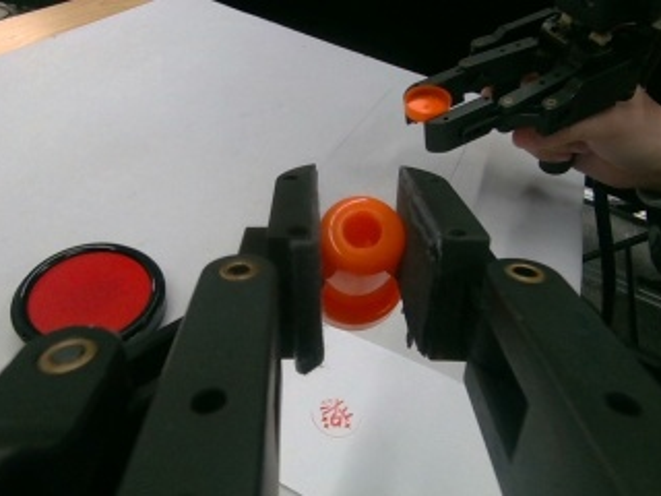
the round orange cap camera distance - 10 inches
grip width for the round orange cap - 1 inch
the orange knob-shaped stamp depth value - 4 inches
